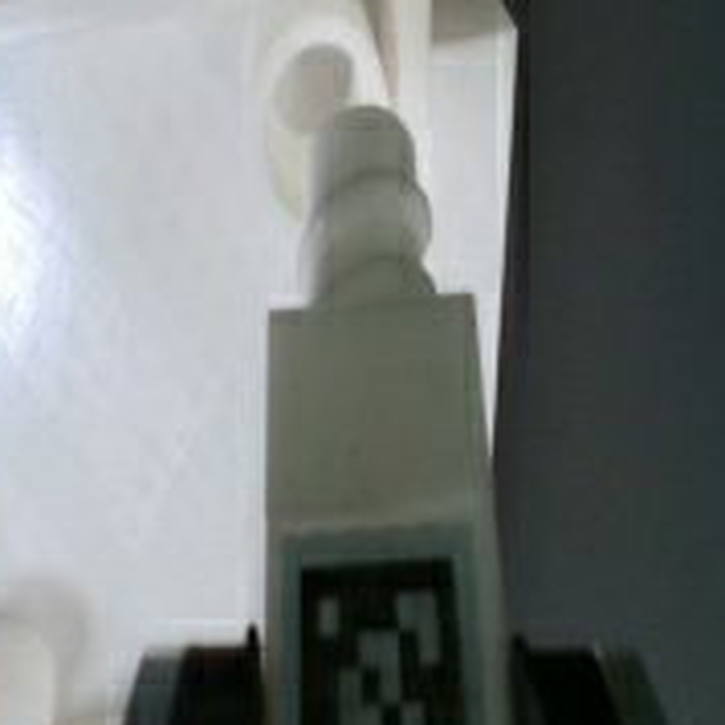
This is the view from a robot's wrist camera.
sensor-to-pixel (258,250) distance:
0.18 m.
sensor-to-pixel (482,242) distance:
0.16 m.
sensor-to-pixel (201,678) distance:
0.08 m.
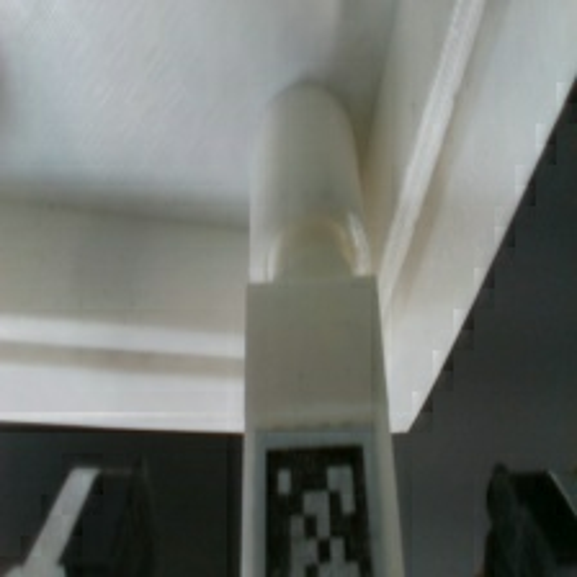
sensor-to-pixel (181,112) distance:
0.12 m.
sensor-to-pixel (189,503) distance:
0.23 m.
sensor-to-pixel (508,130) distance:
0.09 m.
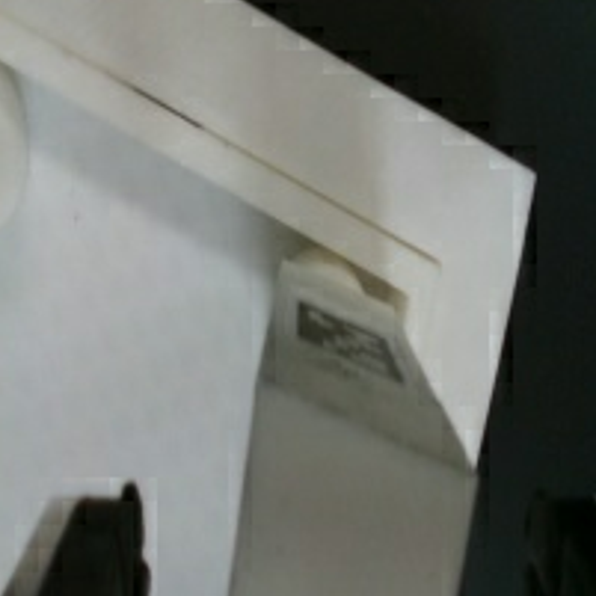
sensor-to-pixel (99,428) distance:
0.16 m.
sensor-to-pixel (369,42) distance:
0.15 m.
sensor-to-pixel (206,244) distance:
0.15 m.
